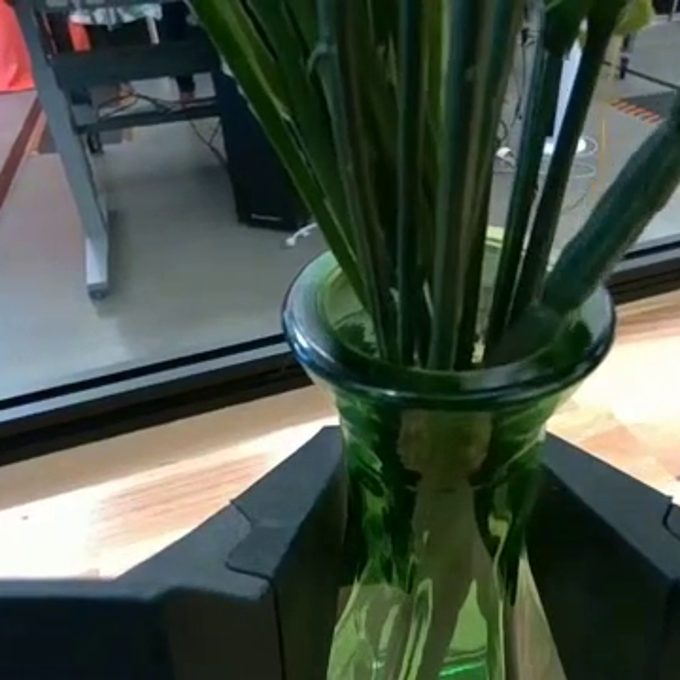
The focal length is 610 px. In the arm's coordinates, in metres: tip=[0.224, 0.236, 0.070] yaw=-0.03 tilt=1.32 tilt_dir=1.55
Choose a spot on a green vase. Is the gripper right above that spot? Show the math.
Green vase: pixel (433, 444)
Where the gripper would land: below the picture
Error right in the picture: about -0.003 m
Error up in the picture: about -0.025 m (measured parallel to the ground, though from here the point appears above the landing spot)
Picture right, in the arm's axes = (cos(yaw), sin(yaw)) = (cos(-0.03), sin(-0.03)) = (1.000, -0.030)
Picture up, in the arm's axes = (-sin(yaw), cos(yaw)) = (0.030, 1.000)
Move = error right * picture right + error up * picture up = -0.003 * (1.000, -0.030) + (-0.025) * (0.030, 1.000) = (-0.004, -0.025) m
Goal = tip + move = (0.224, 0.236) + (-0.004, -0.025) = (0.220, 0.211) m
Length of the move = sqrt((-0.004)^2 + (-0.025)^2) = 0.025 m
Lined up (within 0.02 m)? 0.025 >= 0.02, so no
